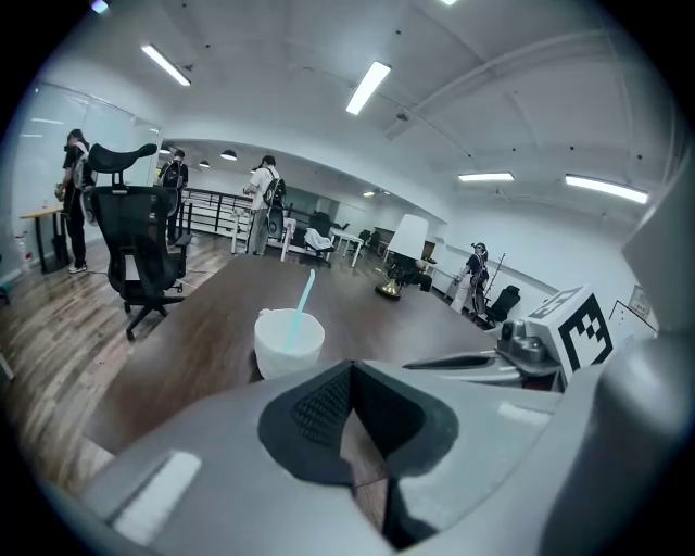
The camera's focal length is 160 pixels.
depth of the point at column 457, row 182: 3629mm
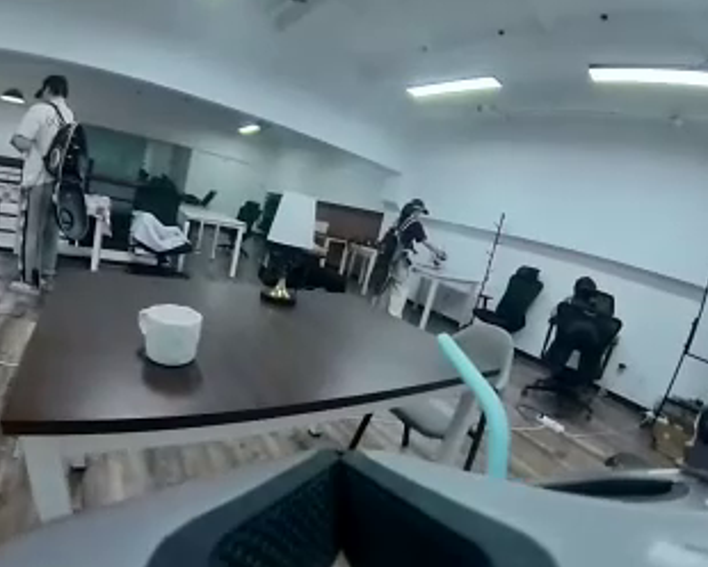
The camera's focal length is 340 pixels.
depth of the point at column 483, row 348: 1475mm
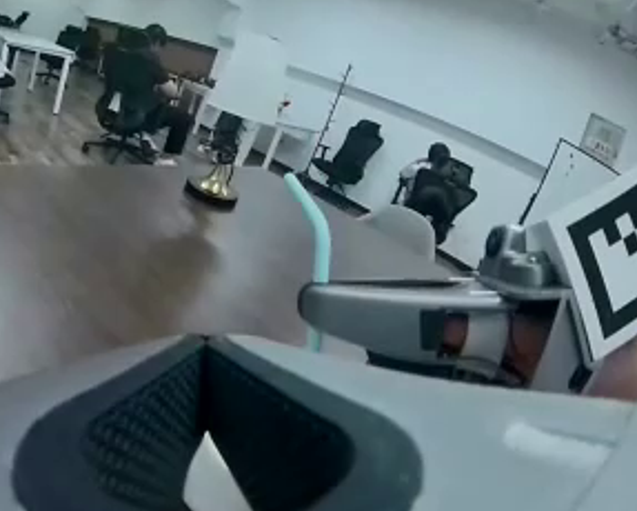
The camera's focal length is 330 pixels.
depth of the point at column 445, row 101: 3712mm
